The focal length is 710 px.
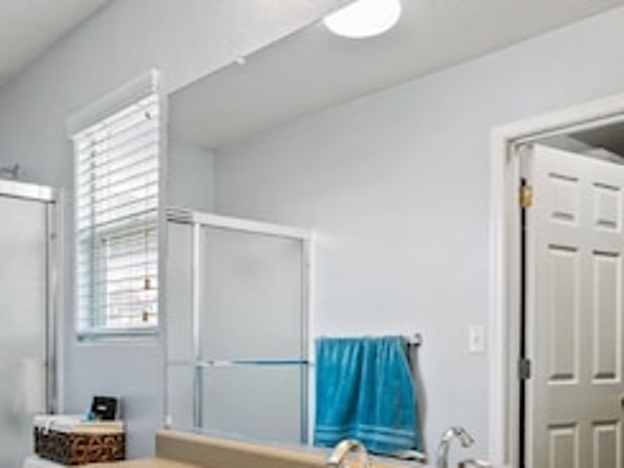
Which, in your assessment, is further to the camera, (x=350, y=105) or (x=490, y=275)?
(x=350, y=105)

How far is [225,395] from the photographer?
6.38 ft

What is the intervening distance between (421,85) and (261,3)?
25.2 inches

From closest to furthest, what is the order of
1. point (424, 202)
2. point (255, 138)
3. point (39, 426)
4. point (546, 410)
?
point (546, 410) → point (424, 202) → point (255, 138) → point (39, 426)

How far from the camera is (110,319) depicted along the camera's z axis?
8.14 feet

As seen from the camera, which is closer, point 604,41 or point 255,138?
point 604,41

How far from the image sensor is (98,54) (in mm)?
2643

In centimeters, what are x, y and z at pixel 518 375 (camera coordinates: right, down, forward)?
(37, 27, 132)

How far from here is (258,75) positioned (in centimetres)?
195

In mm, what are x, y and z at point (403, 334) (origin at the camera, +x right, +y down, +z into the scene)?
(187, 219, 1510)

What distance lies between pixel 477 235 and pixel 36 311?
1.99m

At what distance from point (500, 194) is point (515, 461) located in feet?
1.62

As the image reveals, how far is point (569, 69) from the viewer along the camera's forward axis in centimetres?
134

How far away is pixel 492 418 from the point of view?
134 centimetres

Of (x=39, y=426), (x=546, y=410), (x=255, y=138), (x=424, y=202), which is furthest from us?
(x=39, y=426)

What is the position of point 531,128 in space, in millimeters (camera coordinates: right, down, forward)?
(385, -179, 1374)

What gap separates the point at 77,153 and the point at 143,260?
709mm

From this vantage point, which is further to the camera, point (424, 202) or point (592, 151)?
point (424, 202)

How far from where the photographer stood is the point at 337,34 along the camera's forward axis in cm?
177

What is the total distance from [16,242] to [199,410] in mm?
1211

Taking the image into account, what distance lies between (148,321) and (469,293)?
1.22 m

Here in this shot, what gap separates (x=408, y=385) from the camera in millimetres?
1471

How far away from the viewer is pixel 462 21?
1.52m
